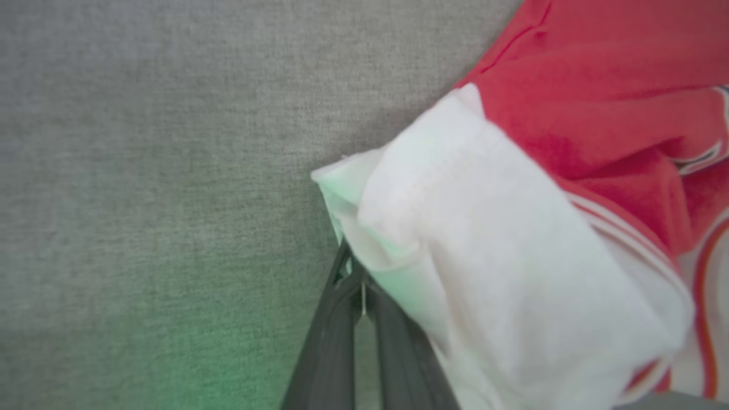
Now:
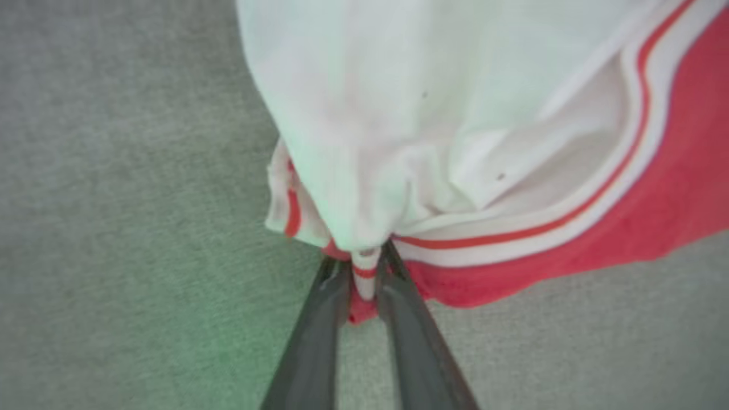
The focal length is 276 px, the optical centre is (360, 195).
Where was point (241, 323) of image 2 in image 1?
[188, 115]
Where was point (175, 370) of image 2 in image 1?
[98, 161]
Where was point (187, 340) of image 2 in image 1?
[124, 126]
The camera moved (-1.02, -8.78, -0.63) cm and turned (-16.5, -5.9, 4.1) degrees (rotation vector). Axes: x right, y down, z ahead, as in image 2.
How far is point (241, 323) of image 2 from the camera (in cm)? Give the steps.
Match in image 1: (188, 115)
Lens distortion: small
Without the rotation = (188, 115) rotated by (16.5, 5.9, -4.1) degrees = (198, 40)
Shift in y = 40 − 323 = -283 px
Pixels from centre = 40 − 195 = -155 px
Depth = (focal length × move down − pixels from centre × move ahead) / shift = (276 × (-8.78) − (-155) × (-0.63)) / (-283) = (-2423.28 − 97.65) / (-283) = -2520.93 / (-283) = 8.9 cm
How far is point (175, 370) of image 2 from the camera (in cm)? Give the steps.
Match in image 1: (98, 161)
Lens distortion: too large to triangulate
Estimated depth ≈ 9.0 cm
